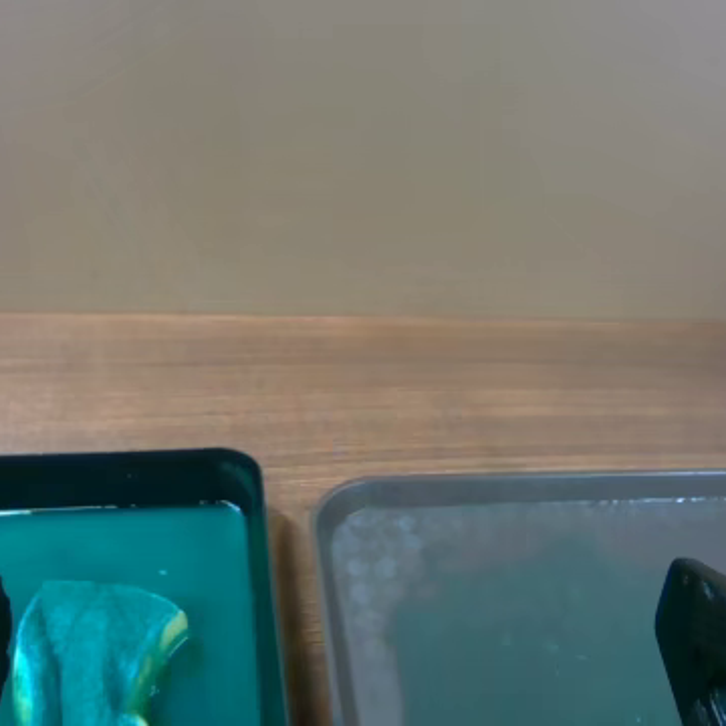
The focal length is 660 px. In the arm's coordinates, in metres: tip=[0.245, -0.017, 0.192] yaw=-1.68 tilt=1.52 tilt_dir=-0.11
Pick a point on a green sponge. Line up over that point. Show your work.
Green sponge: pixel (101, 632)
Spot straight below the gripper: below the image
Gap right in the image ~ -0.087 m
Gap up in the image ~ 0.121 m
Image right, in the arm's axes = (cos(yaw), sin(yaw)) = (cos(-1.68), sin(-1.68)) = (-0.109, -0.994)
Image up, in the arm's axes = (-sin(yaw), cos(yaw)) = (0.994, -0.109)
Move = gap right * image right + gap up * image up = -0.087 * (-0.109, -0.994) + 0.121 * (0.994, -0.109) = (0.130, 0.073) m
Goal = tip + move = (0.245, -0.017) + (0.130, 0.073) = (0.375, 0.056) m
Length of the move = sqrt(0.130**2 + 0.073**2) = 0.149 m
Lined up before the move (within 0.02 m)? 0.149 >= 0.02, so no
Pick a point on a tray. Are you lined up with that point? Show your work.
Tray: pixel (491, 573)
Spot straight below the gripper: below the image
Gap right in the image ~ 0.105 m
Gap up in the image ~ 0.200 m
Image right, in the arm's axes = (cos(yaw), sin(yaw)) = (cos(-1.68), sin(-1.68)) = (-0.109, -0.994)
Image up, in the arm's axes = (-sin(yaw), cos(yaw)) = (0.994, -0.109)
Move = gap right * image right + gap up * image up = 0.105 * (-0.109, -0.994) + 0.200 * (0.994, -0.109) = (0.187, -0.126) m
Goal = tip + move = (0.245, -0.017) + (0.187, -0.126) = (0.432, -0.143) m
Length of the move = sqrt(0.187**2 + (-0.126)**2) = 0.225 m
Lined up (within 0.02 m)? 0.225 >= 0.02, so no
